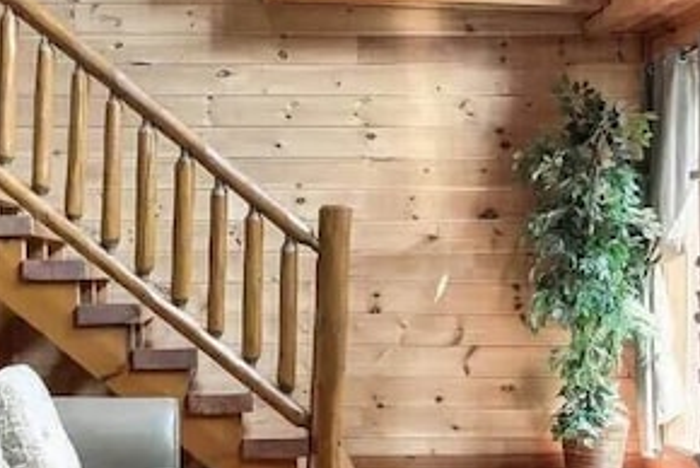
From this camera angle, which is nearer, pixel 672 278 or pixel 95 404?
pixel 95 404

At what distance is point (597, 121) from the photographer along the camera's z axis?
4953 mm

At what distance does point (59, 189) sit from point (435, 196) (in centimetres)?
185

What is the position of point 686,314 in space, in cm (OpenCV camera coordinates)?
(164, 39, 520)

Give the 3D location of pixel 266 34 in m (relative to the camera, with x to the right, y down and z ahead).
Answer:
(-0.41, -0.98, 5.48)

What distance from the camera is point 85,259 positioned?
4.45 m

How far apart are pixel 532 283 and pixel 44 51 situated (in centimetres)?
253

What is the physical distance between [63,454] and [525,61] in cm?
342

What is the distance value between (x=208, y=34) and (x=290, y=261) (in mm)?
1732

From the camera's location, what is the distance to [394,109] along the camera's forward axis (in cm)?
550

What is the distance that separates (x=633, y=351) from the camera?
535 centimetres

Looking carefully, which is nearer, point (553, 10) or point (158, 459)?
point (158, 459)

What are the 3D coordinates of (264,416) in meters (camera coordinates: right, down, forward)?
(-0.42, 0.90, 5.36)

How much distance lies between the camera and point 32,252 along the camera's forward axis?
14.9 ft

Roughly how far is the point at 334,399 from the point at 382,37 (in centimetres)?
209

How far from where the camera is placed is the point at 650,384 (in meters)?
5.14

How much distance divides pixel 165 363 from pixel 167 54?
180cm

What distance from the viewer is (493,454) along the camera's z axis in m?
5.44

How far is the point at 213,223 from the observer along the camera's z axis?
4.30m

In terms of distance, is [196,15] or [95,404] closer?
[95,404]

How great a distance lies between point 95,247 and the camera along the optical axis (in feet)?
14.3
